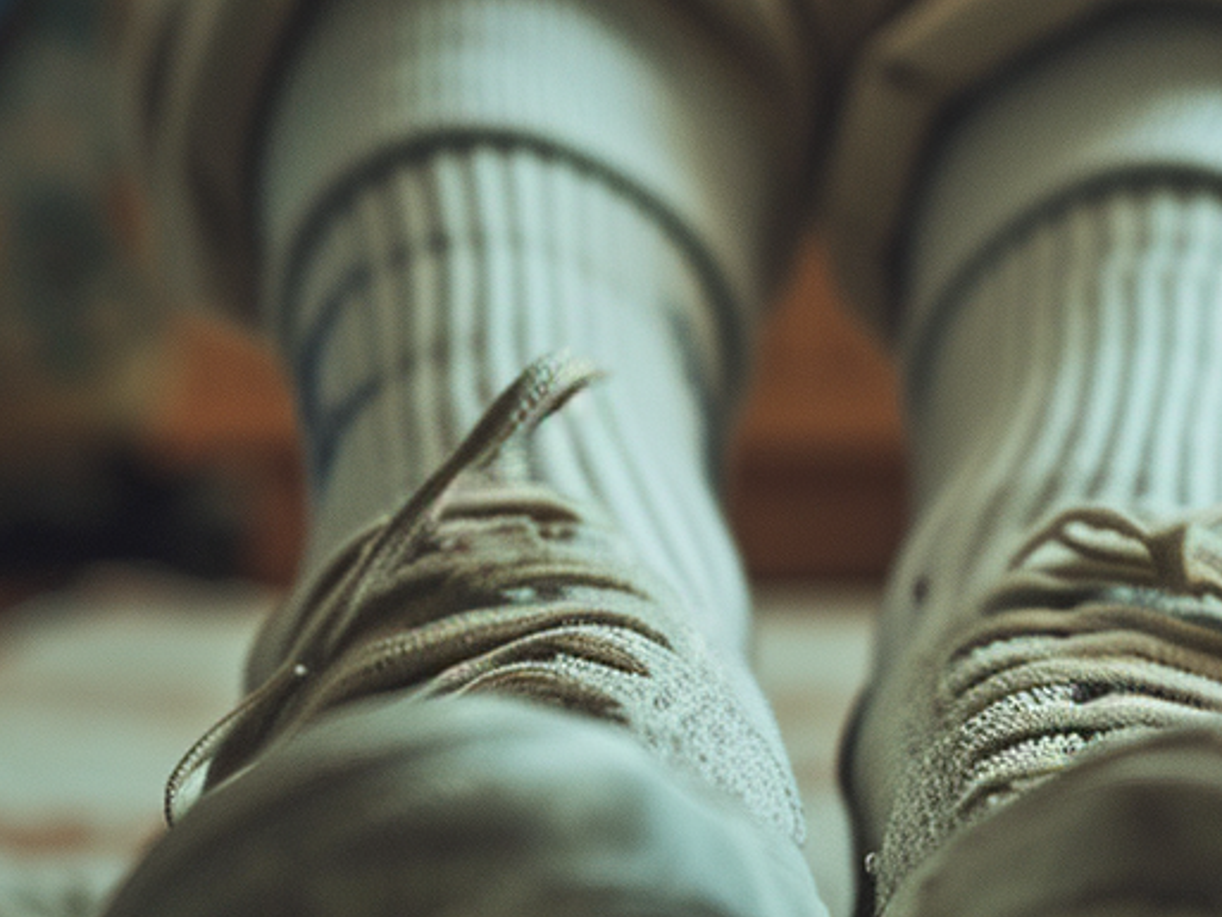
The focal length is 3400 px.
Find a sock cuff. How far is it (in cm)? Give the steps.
Position in the image: (525, 79)
Endpoints: (308, 20), (770, 158)
Apparent span = sqrt((770 - 308)^2 + (158 - 20)^2) = 482 px
True span: about 9.6 cm
Depth = focal length * true span / apparent span = 3400 * 9.6 / 482 = 67.7 cm
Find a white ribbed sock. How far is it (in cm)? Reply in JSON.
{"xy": [520, 227], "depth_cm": 62.7}
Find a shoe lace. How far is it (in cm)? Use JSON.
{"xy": [1175, 637], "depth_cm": 52.5}
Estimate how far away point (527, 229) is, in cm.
62.7
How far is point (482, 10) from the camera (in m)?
0.667
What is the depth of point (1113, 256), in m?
0.638
